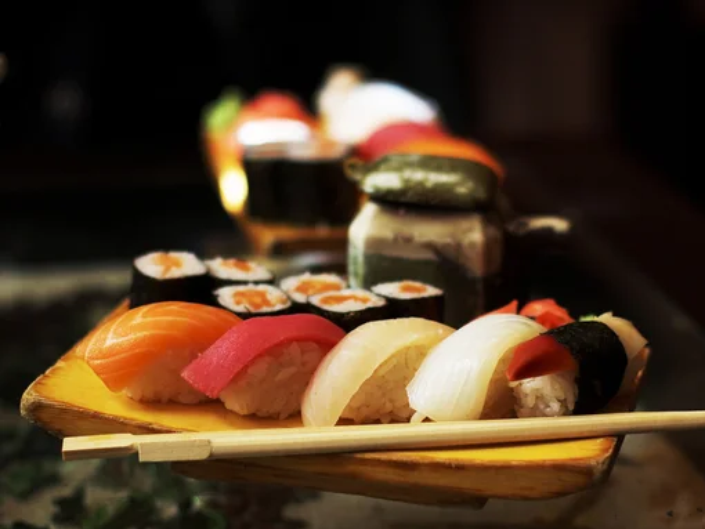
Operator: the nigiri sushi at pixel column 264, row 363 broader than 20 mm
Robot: yes
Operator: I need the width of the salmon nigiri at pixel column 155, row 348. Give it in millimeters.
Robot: I'd say 30 mm.
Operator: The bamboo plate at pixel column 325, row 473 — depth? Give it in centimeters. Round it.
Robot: Depth: 45 cm.
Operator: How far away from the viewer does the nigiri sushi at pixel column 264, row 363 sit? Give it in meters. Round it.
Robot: About 0.46 m from the camera.
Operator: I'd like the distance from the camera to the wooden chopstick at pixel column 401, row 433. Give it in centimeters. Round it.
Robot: About 44 cm.
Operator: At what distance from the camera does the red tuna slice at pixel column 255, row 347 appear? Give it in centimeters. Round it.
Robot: Around 46 cm.
